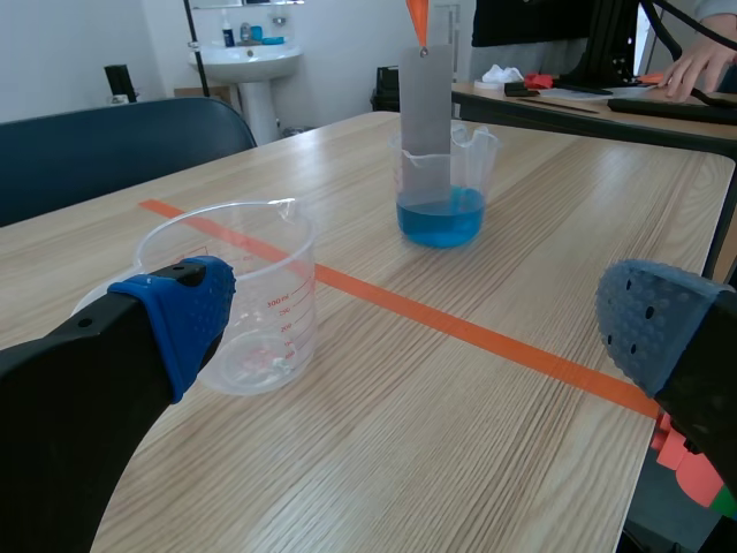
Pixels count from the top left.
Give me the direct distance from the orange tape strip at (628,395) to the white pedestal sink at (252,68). approximately 2392 millimeters
